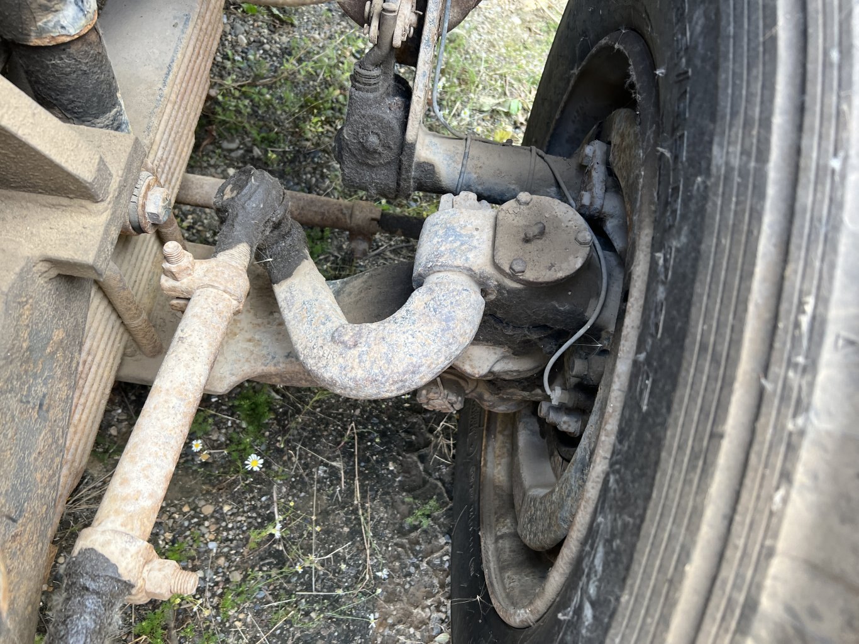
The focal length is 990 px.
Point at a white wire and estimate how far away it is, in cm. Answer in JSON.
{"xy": [586, 325], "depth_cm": 101.6}
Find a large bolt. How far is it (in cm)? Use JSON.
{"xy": [168, 580], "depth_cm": 83.9}
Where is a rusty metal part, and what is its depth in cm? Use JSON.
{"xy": [165, 435], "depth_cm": 88.5}
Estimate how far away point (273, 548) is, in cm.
131.4
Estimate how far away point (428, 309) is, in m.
0.977
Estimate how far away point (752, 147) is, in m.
0.748
